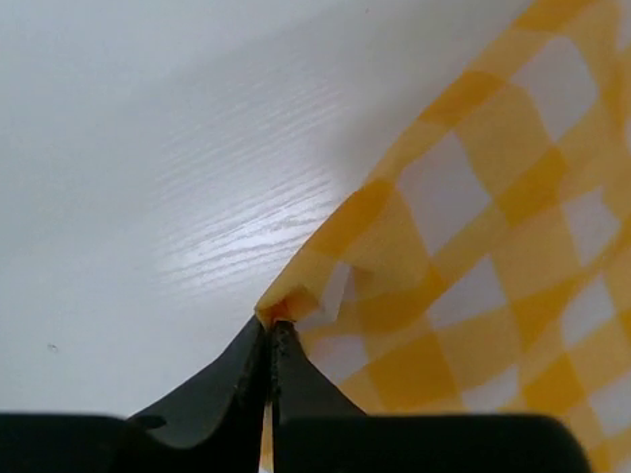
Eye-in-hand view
Camera distance of point x=206, y=200?
a: 27.3 cm
b: 46.3 cm
c: 16.1 cm
a
Camera distance of point x=206, y=144?
a: 13.5 cm
b: 26.7 cm
b
Camera distance of point x=130, y=369?
a: 16.2 cm
b: 29.9 cm
b
Camera distance of point x=523, y=68?
a: 34.2 cm
b: 19.5 cm
b
Camera distance of point x=42, y=142?
a: 27.9 cm
b: 50.4 cm
c: 15.5 cm
d: 8.6 cm
a
Camera distance of point x=554, y=124?
a: 13.8 cm
b: 20.5 cm
b
Straight-line distance, point x=274, y=341 to point x=130, y=369?
a: 21.2 cm
b: 44.1 cm
a
Say the depth of point x=274, y=341.
a: 6.1 cm
b: 11.9 cm
b
